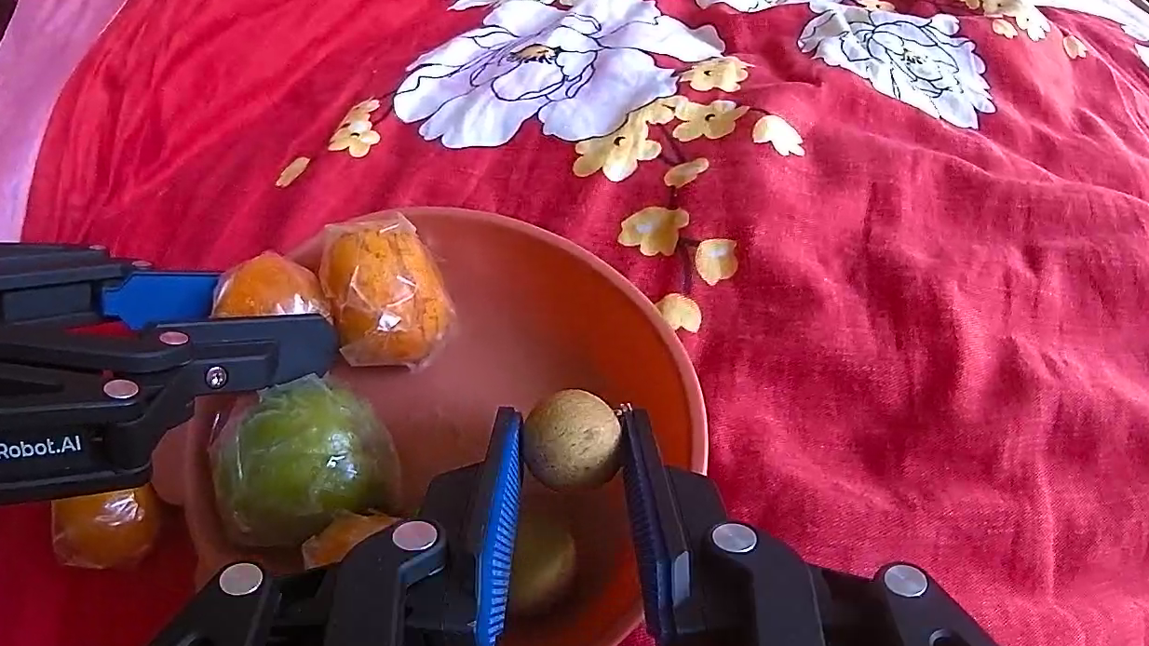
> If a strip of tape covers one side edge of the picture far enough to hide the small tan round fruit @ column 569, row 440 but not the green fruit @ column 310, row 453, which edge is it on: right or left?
Right.
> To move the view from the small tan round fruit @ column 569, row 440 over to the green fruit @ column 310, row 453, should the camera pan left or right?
Left.
